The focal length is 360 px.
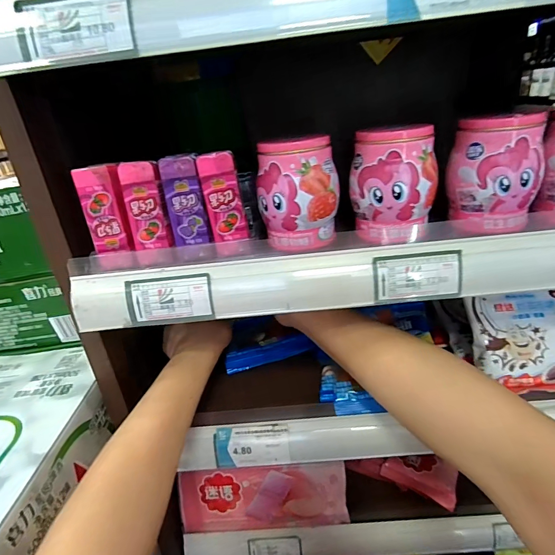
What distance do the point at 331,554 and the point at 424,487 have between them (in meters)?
0.138

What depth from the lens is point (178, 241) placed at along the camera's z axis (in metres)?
0.274

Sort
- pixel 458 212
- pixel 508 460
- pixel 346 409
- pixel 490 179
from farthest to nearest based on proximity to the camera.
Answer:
1. pixel 346 409
2. pixel 458 212
3. pixel 490 179
4. pixel 508 460

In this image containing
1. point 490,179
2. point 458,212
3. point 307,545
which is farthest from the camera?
point 307,545

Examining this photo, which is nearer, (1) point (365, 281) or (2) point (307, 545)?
(1) point (365, 281)

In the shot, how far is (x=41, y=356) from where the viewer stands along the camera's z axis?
402mm

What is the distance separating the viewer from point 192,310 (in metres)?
0.272

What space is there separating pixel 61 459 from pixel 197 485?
191 mm

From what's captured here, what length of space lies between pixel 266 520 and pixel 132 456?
0.839ft

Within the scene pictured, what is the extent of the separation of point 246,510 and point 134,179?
15.50 inches

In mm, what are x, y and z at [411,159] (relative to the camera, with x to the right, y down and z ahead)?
(92, -81, 247)

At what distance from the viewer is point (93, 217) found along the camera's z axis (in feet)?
0.870

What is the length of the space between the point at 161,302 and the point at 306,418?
0.593ft

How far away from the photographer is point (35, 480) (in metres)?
0.260

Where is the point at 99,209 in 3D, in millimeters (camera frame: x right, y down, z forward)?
(-131, -50, 265)

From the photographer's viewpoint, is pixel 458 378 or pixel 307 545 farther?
pixel 307 545

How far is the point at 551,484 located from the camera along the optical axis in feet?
0.671

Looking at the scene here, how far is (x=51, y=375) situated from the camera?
1.192 feet

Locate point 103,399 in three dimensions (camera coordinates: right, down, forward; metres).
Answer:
(-0.166, 0.116, 0.343)

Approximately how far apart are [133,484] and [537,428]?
26.0 cm

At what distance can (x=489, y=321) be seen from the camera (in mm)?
355

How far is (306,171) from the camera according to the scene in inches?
9.85

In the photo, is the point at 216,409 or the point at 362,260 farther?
the point at 216,409
